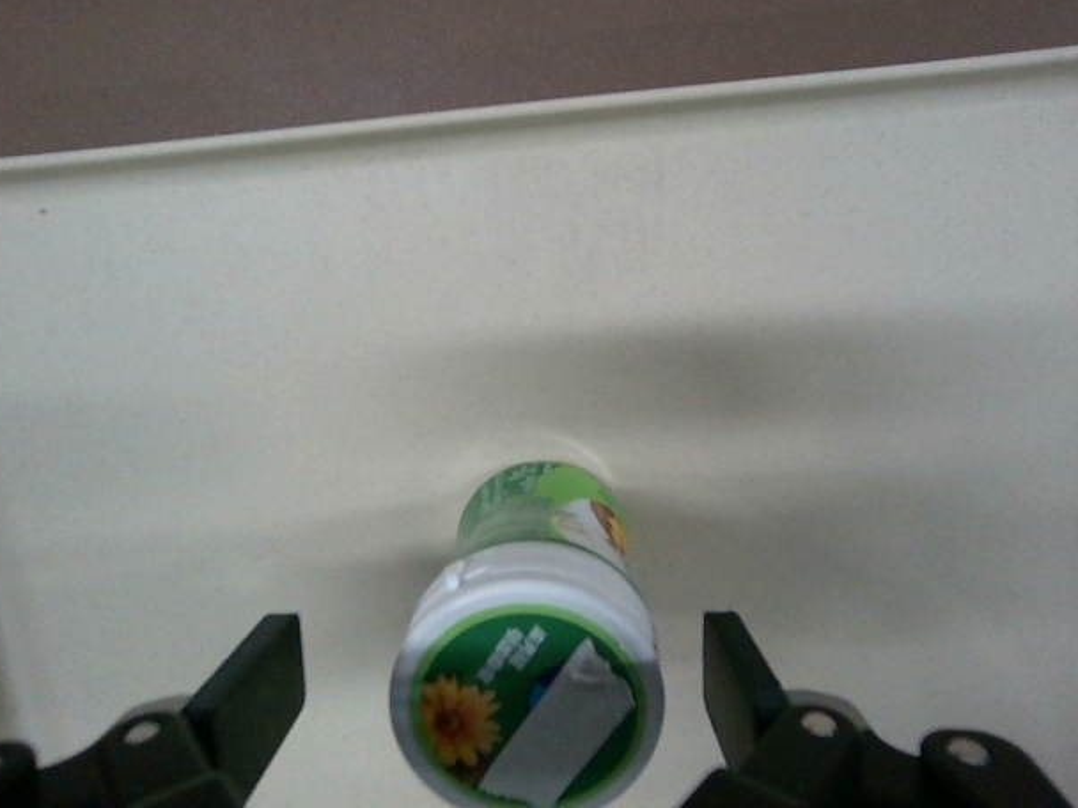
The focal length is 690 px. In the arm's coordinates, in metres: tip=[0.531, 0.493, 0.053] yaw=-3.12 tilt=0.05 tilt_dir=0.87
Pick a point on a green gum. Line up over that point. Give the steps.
Green gum: at (527, 665)
Where the gripper would land: (506, 618)
Offset right in the image: about 0.006 m
Offset up in the image: about 0.003 m
Image right, in the arm's axes = (cos(yaw), sin(yaw)) = (cos(-3.12), sin(-3.12)) = (-1.000, -0.022)
Image up, in the arm's axes = (-sin(yaw), cos(yaw)) = (0.022, -1.000)
Move = offset right * image right + offset up * image up = 0.006 * (-1.000, -0.022) + 0.003 * (0.022, -1.000) = (-0.006, -0.003) m
New position = tip + move = (0.531, 0.493) + (-0.006, -0.003) = (0.525, 0.490) m
Length of the move = sqrt((-0.006)^2 + (-0.003)^2) = 0.007 m
Lined up to begin with (within 0.02 m)? 0.007 < 0.02, so yes
